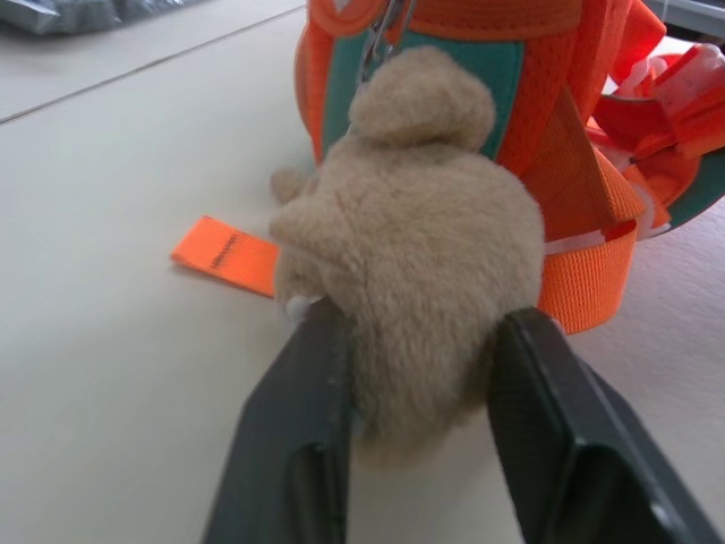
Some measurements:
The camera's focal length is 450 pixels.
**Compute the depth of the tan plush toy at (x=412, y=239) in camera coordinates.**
8.0 cm

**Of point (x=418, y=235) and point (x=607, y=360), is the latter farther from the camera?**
Yep

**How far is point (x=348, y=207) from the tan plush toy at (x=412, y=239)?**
1.4 cm

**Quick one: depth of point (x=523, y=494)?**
6.8 cm

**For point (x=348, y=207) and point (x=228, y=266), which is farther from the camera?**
Point (x=228, y=266)

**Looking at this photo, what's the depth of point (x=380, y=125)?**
8.8 cm

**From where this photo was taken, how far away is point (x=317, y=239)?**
8.0 cm

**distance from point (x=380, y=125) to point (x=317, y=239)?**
2.7 cm

